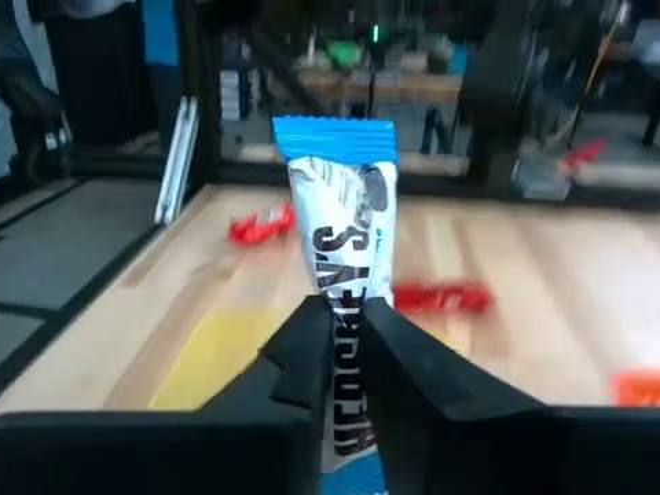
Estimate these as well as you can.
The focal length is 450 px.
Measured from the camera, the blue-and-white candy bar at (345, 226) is 10 centimetres away.
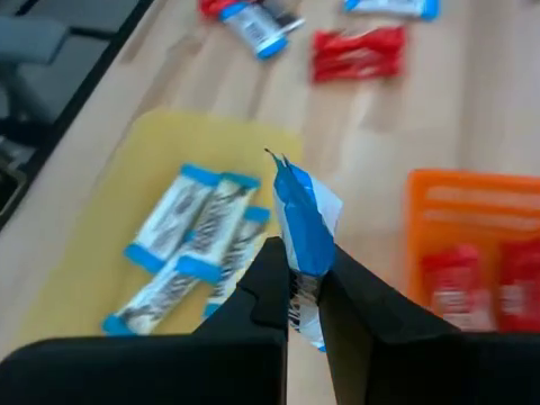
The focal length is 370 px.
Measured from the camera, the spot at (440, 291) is 24 centimetres away.
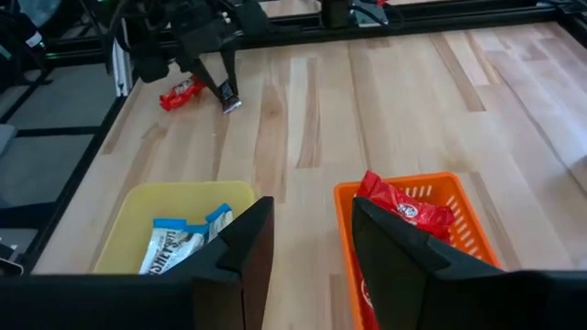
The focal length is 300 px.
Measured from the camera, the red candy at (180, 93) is 45 centimetres away.
